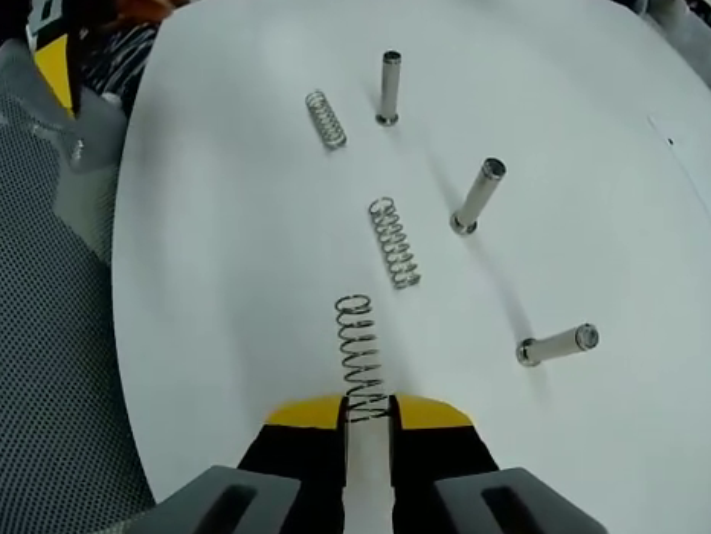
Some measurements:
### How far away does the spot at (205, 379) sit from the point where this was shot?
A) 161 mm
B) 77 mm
A

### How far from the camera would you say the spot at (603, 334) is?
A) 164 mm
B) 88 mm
A

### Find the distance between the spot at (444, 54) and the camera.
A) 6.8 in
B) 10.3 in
B

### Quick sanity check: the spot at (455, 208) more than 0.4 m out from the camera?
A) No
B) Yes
A

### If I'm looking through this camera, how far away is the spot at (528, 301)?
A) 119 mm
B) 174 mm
B

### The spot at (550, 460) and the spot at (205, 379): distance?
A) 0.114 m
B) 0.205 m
B

